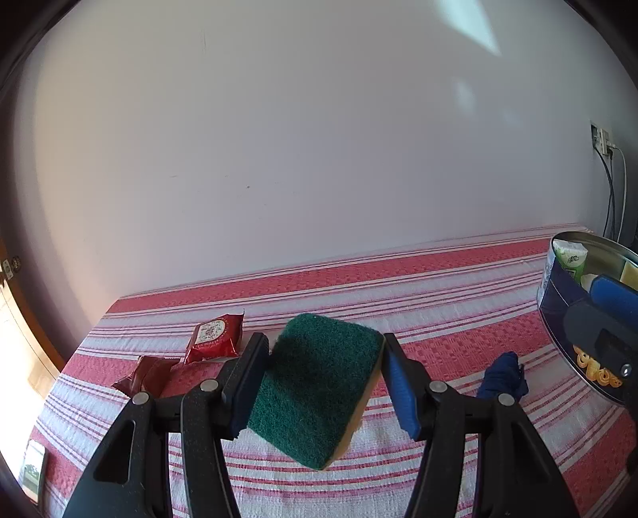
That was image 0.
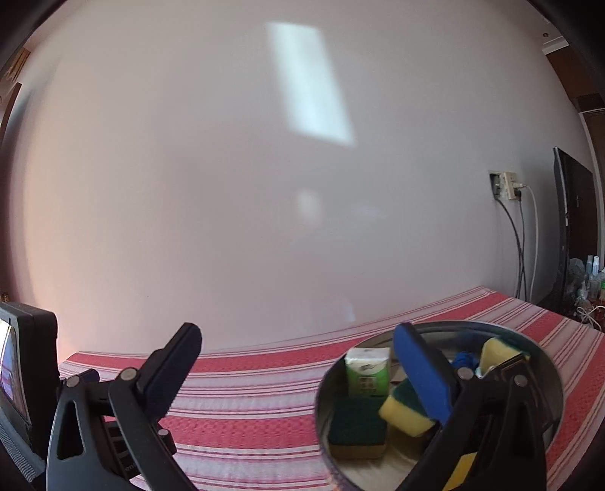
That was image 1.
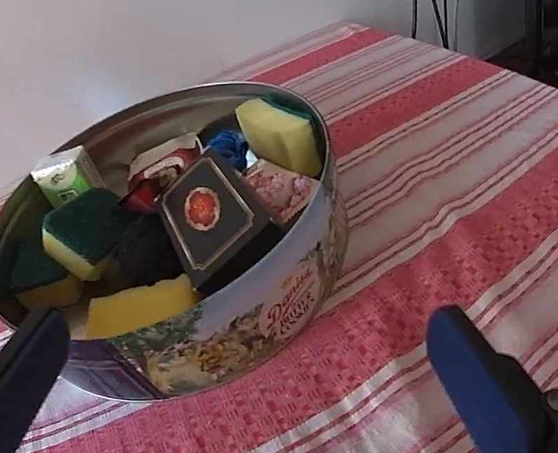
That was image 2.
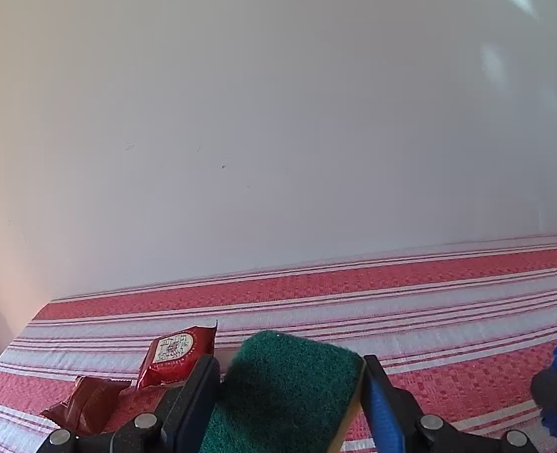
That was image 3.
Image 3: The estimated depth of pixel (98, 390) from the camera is 18.9 centimeters.
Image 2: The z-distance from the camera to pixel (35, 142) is 53.1 centimeters.
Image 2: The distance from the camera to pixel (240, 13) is 58.2 centimeters.
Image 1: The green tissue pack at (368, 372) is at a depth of 23.7 centimeters.
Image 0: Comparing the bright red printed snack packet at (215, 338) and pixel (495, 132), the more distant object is pixel (495, 132).
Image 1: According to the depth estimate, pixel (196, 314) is 44.6 centimeters from the camera.
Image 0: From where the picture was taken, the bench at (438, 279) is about 30.4 centimeters away.
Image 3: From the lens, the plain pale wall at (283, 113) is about 33.5 centimeters away.
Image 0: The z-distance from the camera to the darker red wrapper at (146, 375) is 18.0 centimeters.
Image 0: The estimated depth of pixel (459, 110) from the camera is 28.1 centimeters.
